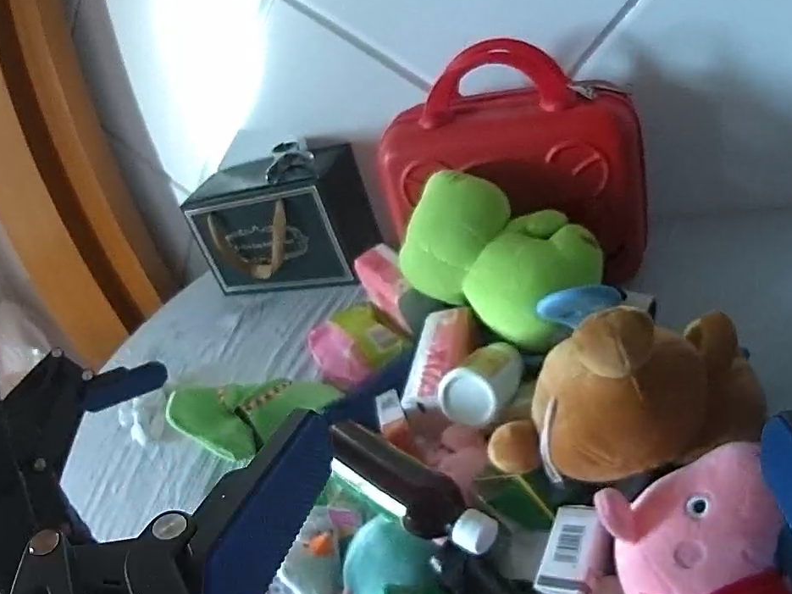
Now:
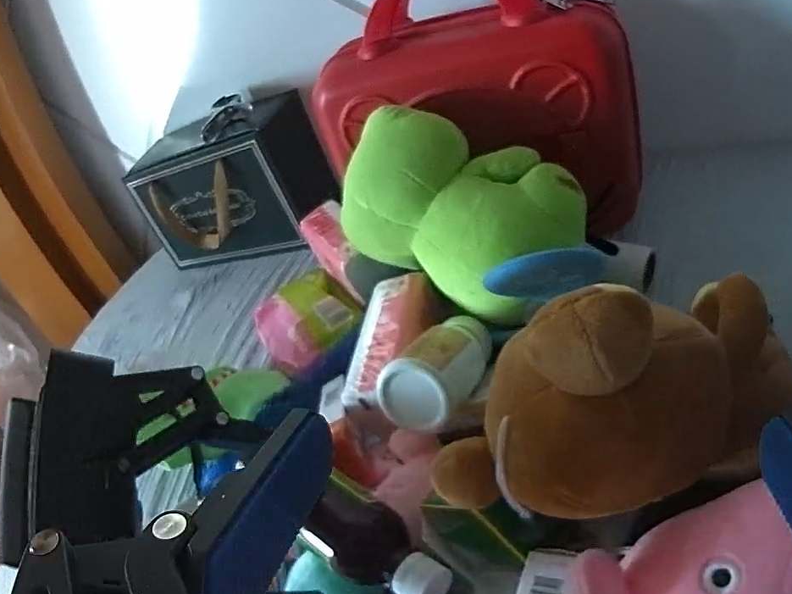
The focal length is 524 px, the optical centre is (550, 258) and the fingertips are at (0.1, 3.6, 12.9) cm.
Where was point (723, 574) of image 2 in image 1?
[701, 503]
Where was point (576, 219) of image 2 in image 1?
[595, 269]
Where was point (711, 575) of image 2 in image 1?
[692, 505]
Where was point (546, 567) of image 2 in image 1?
[572, 517]
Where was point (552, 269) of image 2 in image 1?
[585, 299]
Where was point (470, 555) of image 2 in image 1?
[508, 521]
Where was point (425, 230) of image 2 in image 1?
[476, 272]
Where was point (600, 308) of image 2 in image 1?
[622, 319]
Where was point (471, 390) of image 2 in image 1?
[510, 397]
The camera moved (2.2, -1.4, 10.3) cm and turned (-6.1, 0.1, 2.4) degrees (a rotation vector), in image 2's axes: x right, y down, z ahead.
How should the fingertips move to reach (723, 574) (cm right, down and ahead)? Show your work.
Same point in image 1: (701, 503)
Lens distortion: too large to triangulate
Estimated depth ≈ 15.5 cm
Right of the camera ≈ 6.2 cm
Down from the camera ≈ 11.3 cm
Offset = (right, down, depth) - fingertips = (6.2, 11.3, 15.5) - (0.1, 3.6, 12.9) = (6.1, 7.7, 2.6) cm
If I closed now, would that point be between the fingertips? no
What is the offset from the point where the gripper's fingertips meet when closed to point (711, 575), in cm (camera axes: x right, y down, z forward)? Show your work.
Same point in image 1: (692, 505)
Lens distortion: too large to triangulate
Estimated depth ≈ 15.7 cm
Right of the camera ≈ 5.8 cm
Down from the camera ≈ 11.4 cm
Offset = (right, down, depth) - fingertips = (5.8, 11.4, 15.7) - (0.1, 3.6, 12.9) = (5.7, 7.8, 2.8) cm
If I closed now, would that point be between the fingertips? no
